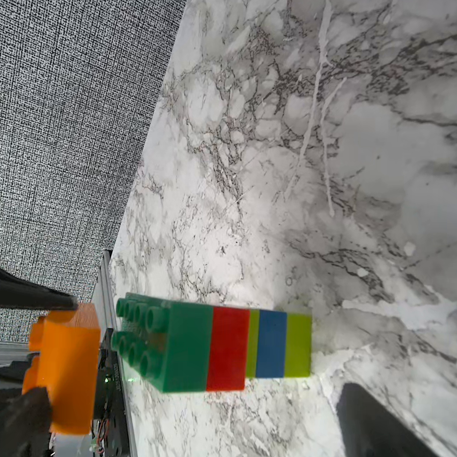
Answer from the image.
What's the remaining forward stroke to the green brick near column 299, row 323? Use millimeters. Along the gripper's pointing direction, the green brick near column 299, row 323 lies ahead of the fingertips by 66 millimeters.
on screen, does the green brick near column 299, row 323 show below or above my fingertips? In the 2D image, the green brick near column 299, row 323 is above the fingertips.
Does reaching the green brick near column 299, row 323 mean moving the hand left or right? Relative to my fingers, the green brick near column 299, row 323 is on my right.
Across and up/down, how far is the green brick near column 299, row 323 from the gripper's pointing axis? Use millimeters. To line the gripper up with the green brick near column 299, row 323 in its own frame, it should move 58 millimeters right and 26 millimeters down.
